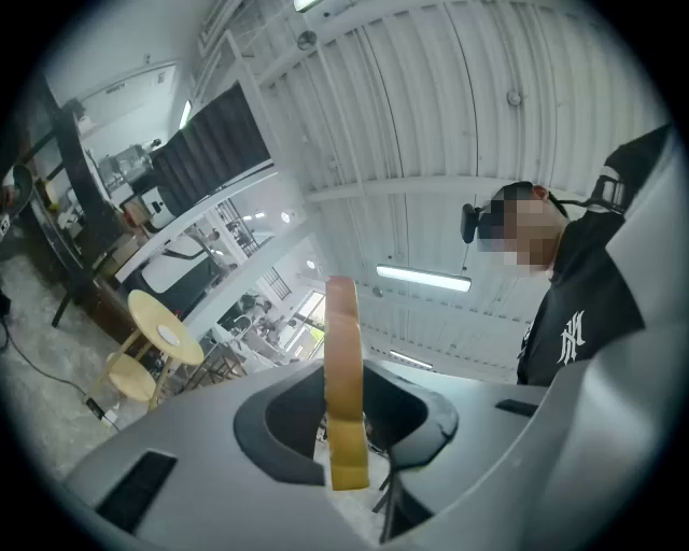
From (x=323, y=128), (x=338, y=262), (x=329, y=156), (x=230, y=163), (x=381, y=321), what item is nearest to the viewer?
(x=323, y=128)

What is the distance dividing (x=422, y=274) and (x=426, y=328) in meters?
1.829

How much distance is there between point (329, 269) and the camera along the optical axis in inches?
113.72

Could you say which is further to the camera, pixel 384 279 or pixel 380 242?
pixel 384 279

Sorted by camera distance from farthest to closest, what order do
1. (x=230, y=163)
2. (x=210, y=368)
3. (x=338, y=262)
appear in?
(x=338, y=262)
(x=230, y=163)
(x=210, y=368)

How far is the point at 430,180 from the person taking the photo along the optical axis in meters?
1.250

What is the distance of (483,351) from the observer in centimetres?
250.2

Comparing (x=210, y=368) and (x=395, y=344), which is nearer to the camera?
(x=210, y=368)

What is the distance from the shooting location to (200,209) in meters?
1.283

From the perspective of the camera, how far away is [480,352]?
2.577 meters

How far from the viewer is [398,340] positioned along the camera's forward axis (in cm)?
393.3

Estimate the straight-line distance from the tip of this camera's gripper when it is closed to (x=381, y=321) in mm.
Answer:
3897

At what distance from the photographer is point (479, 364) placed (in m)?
2.804

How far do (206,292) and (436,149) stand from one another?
295.3cm

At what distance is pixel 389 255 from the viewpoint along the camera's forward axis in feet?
7.413

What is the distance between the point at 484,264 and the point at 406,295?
133.1cm

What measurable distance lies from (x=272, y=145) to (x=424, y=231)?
6.938 ft

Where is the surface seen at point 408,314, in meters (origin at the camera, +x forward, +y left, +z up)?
(3.006, -1.274, -0.765)

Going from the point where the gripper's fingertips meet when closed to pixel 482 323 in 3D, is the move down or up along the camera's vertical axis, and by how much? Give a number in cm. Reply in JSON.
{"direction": "down", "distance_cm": 67.0}

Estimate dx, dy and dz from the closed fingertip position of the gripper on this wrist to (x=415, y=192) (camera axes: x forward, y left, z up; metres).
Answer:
(1.247, -0.664, 0.836)

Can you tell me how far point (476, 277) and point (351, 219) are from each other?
1790 millimetres

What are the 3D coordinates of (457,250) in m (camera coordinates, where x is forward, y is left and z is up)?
(1.641, -1.306, 0.292)

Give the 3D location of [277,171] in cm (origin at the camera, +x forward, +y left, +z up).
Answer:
(187.7, 87.8, 139.1)

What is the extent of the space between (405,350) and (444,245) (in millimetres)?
3169

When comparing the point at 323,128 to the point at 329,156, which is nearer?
the point at 323,128

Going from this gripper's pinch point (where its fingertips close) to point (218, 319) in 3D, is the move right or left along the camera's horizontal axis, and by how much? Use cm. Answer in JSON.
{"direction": "left", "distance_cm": 132.6}

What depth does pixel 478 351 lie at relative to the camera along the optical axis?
102.02 inches
